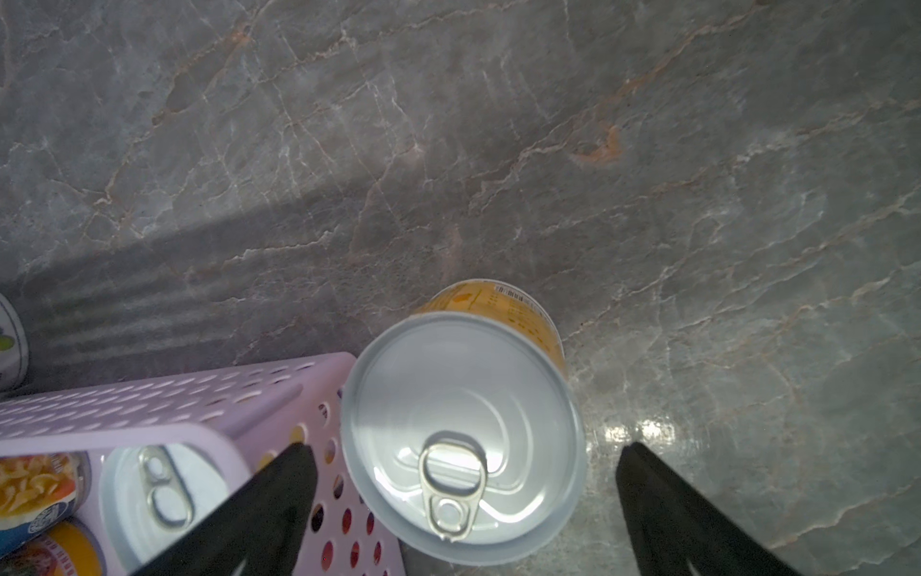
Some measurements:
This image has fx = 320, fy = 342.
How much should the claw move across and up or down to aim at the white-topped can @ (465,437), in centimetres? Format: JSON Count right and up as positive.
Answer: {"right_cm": 0.1, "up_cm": 0.6}
